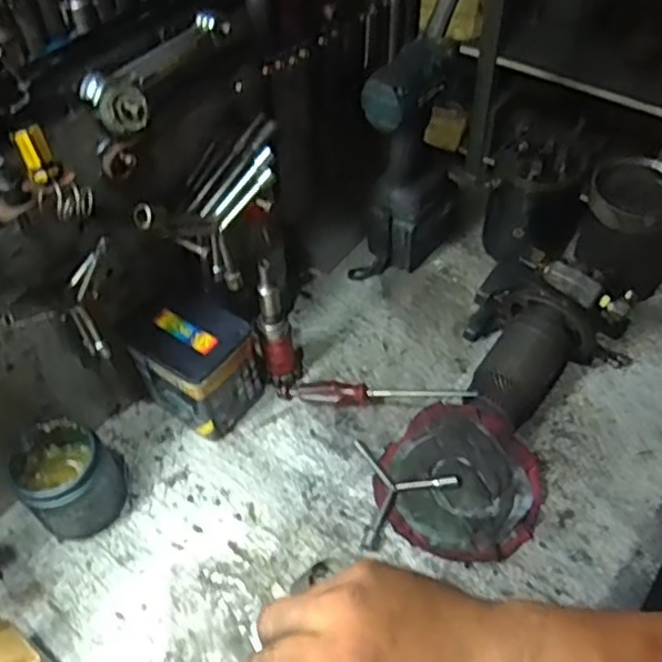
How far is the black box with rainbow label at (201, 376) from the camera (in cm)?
77.9
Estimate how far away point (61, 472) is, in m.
0.665
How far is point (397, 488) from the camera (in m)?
0.717
